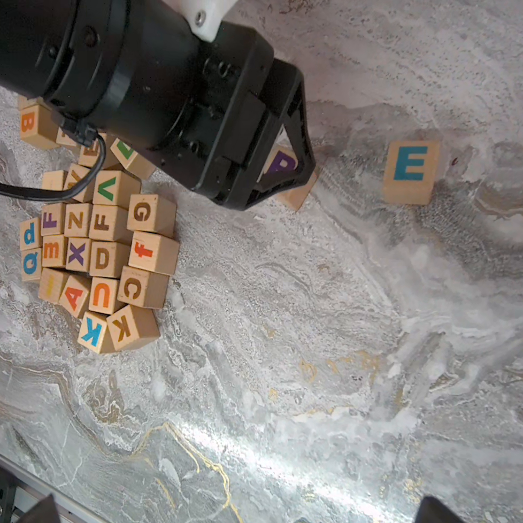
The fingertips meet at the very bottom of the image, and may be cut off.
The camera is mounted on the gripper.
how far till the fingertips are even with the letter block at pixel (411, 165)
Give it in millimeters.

179 millimeters

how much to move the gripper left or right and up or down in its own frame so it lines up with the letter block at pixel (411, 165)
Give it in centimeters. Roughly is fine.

11 centimeters to the right; 6 centimeters up

